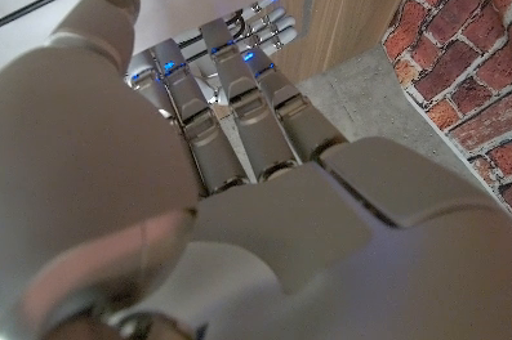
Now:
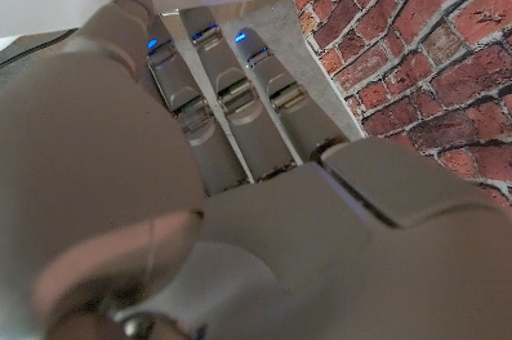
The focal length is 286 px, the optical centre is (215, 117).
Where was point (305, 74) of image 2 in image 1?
[408, 130]
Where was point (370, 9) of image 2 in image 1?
[496, 53]
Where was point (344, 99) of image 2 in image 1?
[468, 160]
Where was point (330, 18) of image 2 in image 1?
[437, 66]
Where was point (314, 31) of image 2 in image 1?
[414, 81]
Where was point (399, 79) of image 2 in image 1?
out of view
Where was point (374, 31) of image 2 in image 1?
[506, 78]
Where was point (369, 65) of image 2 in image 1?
[502, 119]
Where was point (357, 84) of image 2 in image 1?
[486, 142]
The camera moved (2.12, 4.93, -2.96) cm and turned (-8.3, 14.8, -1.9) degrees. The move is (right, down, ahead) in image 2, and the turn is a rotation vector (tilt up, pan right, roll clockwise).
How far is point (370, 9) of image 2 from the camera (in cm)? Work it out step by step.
Match in image 1: (496, 53)
Lens distortion: small, but non-square pixels can throw off triangulation
Depth ≈ 67.3 cm
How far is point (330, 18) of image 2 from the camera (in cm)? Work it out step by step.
Match in image 1: (437, 66)
Lens distortion: small, but non-square pixels can throw off triangulation
Depth ≈ 78.8 cm
